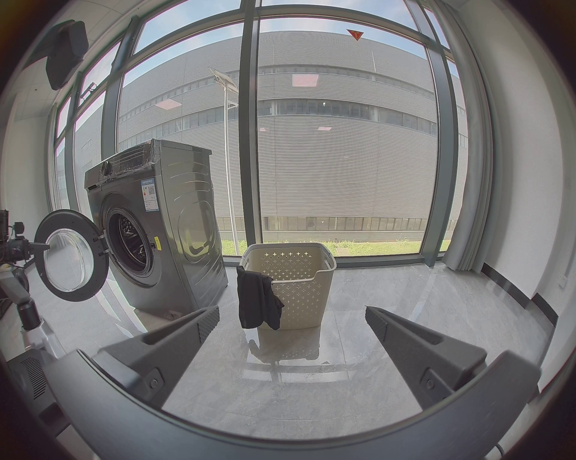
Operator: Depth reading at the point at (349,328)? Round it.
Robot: About 0.65 m
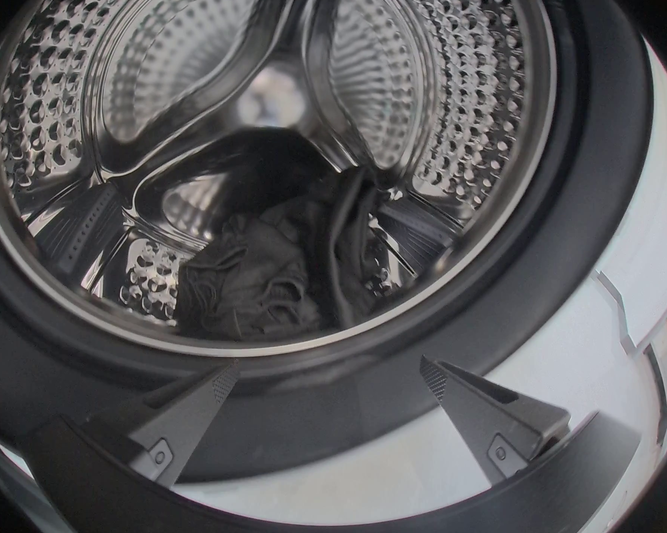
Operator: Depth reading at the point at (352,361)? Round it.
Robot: About 0.13 m
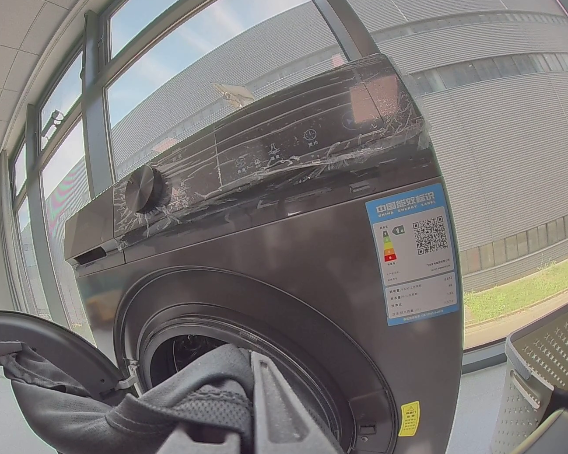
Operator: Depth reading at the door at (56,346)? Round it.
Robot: About 0.22 m
